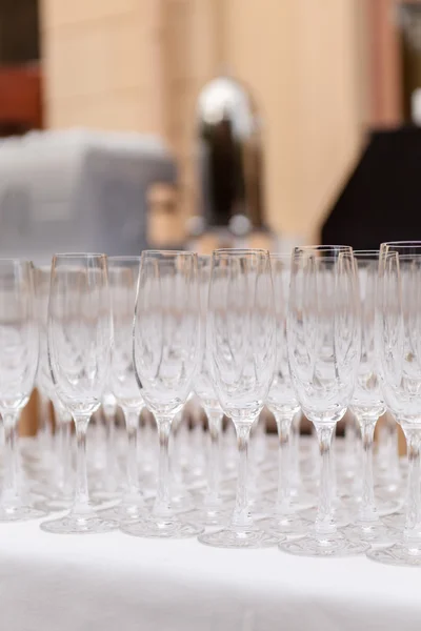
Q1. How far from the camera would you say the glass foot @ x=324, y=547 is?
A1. 108.8 cm

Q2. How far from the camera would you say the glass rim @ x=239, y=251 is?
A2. 112.4 cm

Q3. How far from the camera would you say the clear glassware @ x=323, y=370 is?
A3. 109.3 cm

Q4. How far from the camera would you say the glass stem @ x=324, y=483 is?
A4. 112.1 cm

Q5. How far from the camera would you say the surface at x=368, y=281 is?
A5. 127.2 cm

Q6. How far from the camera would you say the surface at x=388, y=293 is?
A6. 108.0 cm

